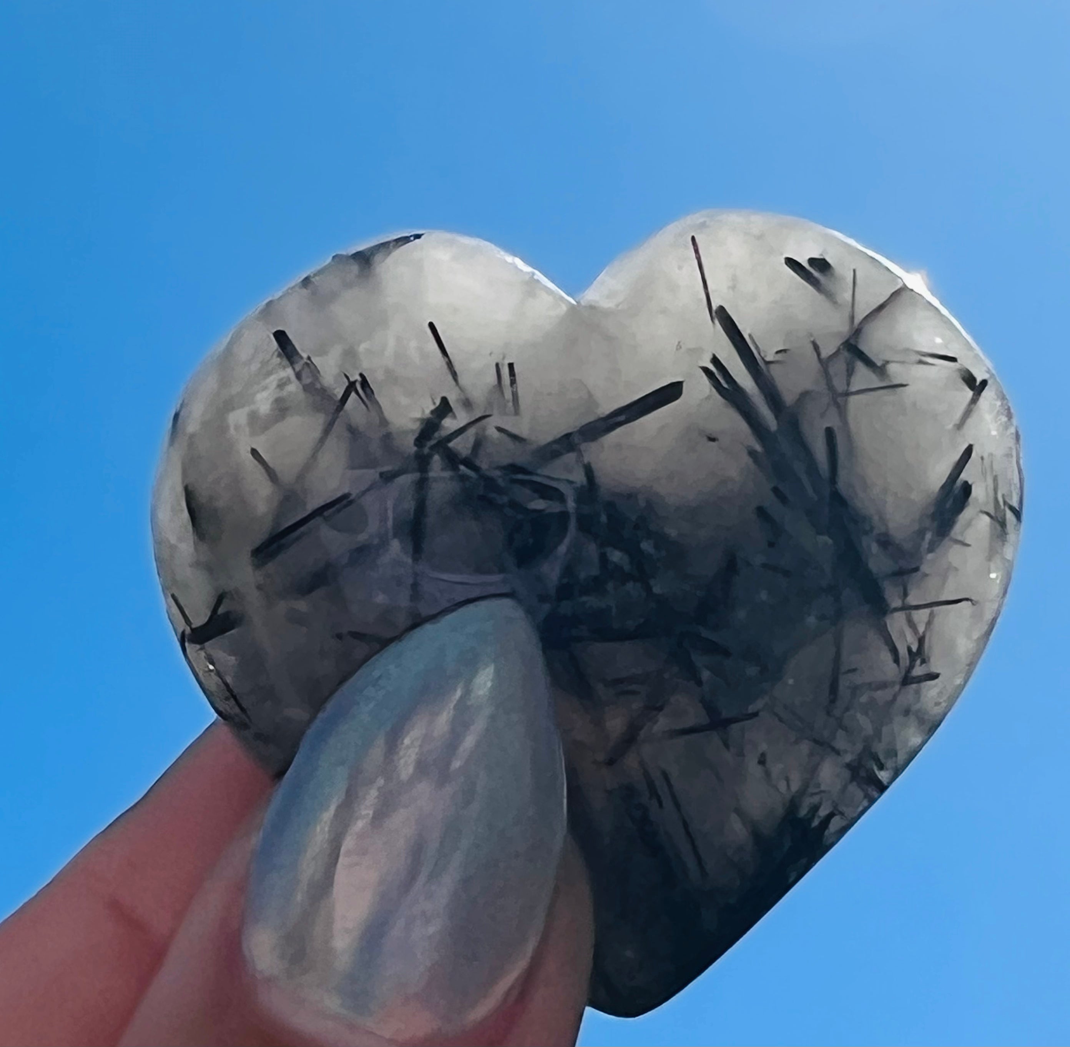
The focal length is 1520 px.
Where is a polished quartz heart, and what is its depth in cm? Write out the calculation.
Position in the image: (628, 527)
Endpoints: (172, 437), (994, 617)
Apparent size = √((994 − 172)² + (617 − 437)²) = 841 px
Real size ≈ 4.2 cm
Depth = focal length × real size ÷ apparent size = 1520 × 4.2 ÷ 841 = 7.6 cm
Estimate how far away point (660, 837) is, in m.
0.08
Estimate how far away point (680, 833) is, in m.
0.08
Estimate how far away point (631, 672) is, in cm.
7.7
